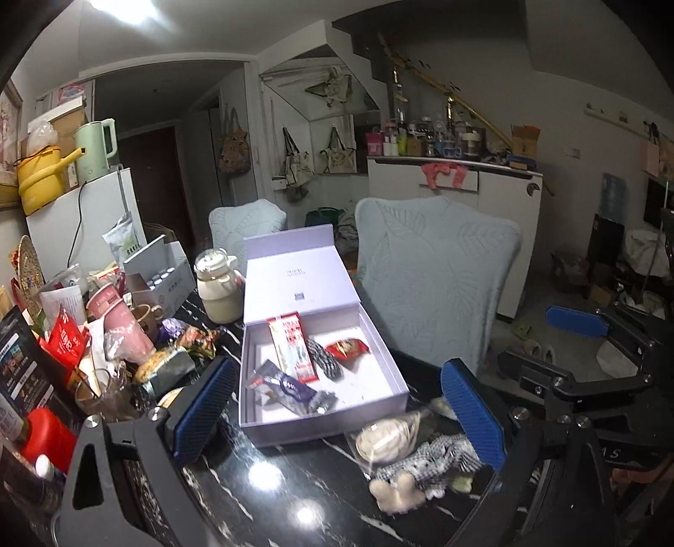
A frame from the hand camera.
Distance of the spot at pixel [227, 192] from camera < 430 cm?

yes

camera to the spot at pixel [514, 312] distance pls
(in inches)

55.8 in

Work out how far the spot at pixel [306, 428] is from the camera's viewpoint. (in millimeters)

292 mm

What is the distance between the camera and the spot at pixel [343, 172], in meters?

2.437 m

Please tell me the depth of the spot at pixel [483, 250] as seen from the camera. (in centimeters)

53.0 cm

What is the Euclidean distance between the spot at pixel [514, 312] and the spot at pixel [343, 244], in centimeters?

146.1 cm

